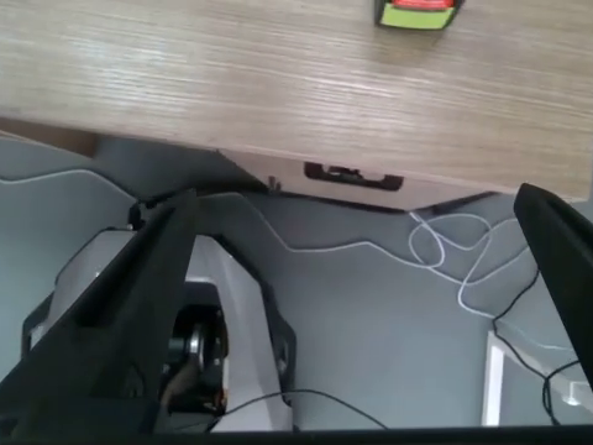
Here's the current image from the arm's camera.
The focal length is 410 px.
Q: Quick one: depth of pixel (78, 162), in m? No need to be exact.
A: 1.10
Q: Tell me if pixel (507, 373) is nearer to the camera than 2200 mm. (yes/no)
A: Yes.
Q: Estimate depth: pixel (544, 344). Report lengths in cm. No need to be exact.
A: 102
